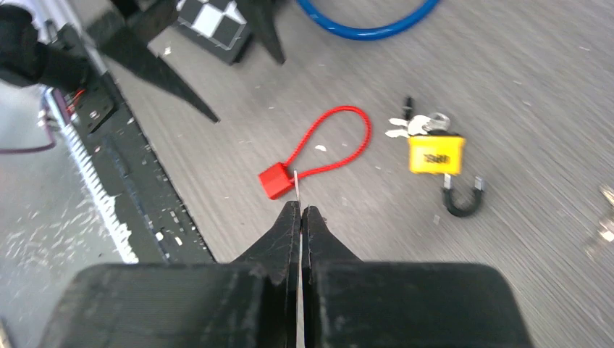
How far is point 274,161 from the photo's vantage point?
376 millimetres

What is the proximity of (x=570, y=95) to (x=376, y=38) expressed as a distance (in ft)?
0.621

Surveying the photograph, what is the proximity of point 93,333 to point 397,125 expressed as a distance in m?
0.328

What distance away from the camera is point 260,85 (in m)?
0.392

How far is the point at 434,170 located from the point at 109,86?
48.3cm

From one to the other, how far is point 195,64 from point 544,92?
0.407 m

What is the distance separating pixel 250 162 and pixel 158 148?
0.498ft

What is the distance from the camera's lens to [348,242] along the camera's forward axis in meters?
0.338

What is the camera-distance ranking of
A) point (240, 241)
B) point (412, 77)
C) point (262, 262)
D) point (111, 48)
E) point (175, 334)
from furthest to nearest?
point (240, 241)
point (412, 77)
point (111, 48)
point (262, 262)
point (175, 334)

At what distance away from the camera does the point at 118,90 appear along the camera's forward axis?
477 millimetres

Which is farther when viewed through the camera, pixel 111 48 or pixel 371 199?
pixel 371 199

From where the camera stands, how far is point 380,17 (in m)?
0.346

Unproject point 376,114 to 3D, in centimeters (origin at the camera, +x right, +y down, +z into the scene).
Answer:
(7.3, -6.5, 33.9)

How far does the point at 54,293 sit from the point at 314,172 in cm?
46.4

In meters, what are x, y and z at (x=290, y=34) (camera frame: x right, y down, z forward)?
(-0.022, -0.172, 0.383)

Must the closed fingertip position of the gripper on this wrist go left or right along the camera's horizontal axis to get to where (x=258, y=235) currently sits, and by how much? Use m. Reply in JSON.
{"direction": "left", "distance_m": 0.057}

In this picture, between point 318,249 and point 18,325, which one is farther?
point 18,325

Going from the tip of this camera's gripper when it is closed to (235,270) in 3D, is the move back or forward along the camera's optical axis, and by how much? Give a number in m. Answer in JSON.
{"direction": "back", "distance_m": 0.116}

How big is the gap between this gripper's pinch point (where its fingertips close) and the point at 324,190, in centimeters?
20.4

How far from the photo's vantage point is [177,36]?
1.462ft

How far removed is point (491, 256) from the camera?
0.955ft

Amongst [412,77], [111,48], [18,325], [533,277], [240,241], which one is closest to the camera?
[111,48]

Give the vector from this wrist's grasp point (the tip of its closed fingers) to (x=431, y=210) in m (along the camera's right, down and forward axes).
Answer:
(0.125, 0.019, 0.163)

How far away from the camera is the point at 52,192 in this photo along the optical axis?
506mm

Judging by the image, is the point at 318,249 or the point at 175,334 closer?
the point at 175,334

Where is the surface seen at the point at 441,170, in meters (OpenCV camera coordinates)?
(0.123, -0.005, 0.290)

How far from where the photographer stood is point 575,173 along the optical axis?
0.899ft
